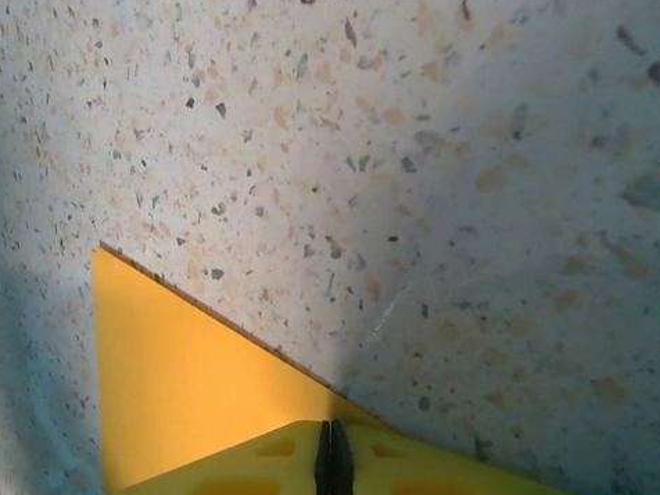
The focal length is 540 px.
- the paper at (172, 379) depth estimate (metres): 0.124
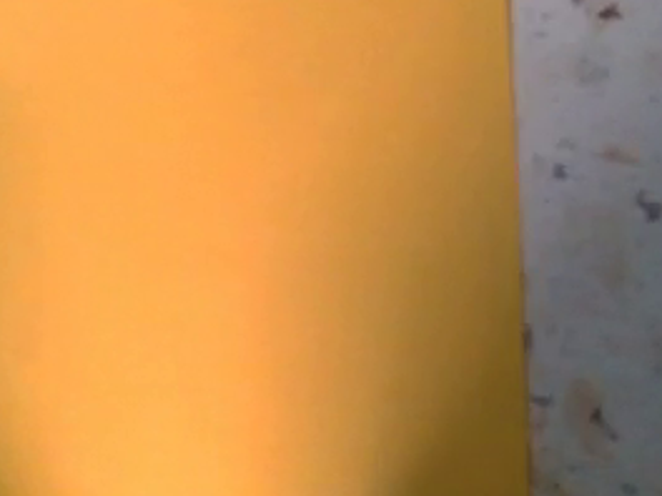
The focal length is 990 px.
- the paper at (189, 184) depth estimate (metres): 0.097
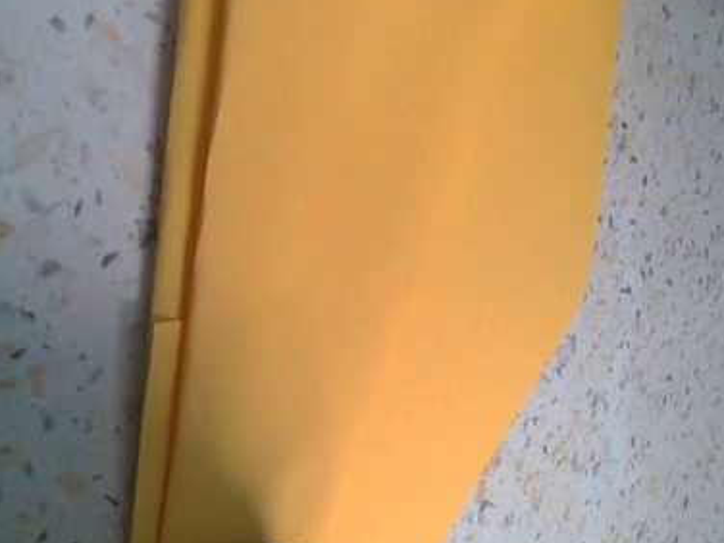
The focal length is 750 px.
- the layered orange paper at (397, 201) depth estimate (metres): 0.104
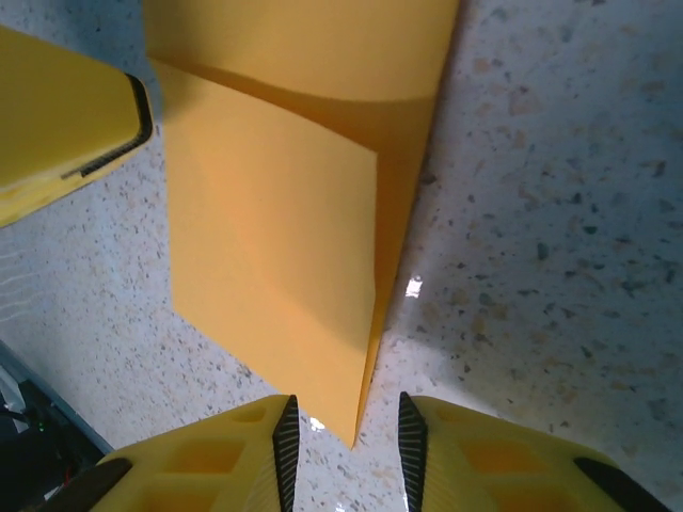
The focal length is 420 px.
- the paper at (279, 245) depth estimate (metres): 0.122
